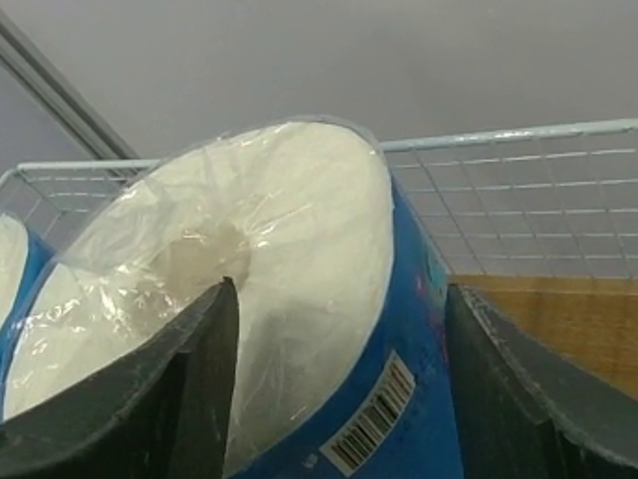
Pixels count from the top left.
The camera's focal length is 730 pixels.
> depth of the point at (301, 465)
I'd say 14.4 cm.
> depth of the point at (366, 468)
I'd say 15.4 cm.
> depth of the point at (28, 28)
I'd say 73.3 cm.
> depth of the point at (190, 38)
I'd say 63.8 cm.
> depth of the point at (17, 136)
I'd say 78.2 cm.
> depth of the point at (247, 203)
I'd say 18.2 cm.
> What's the distance from my viewpoint to the point at (549, 426)?
7.8 cm from the camera.
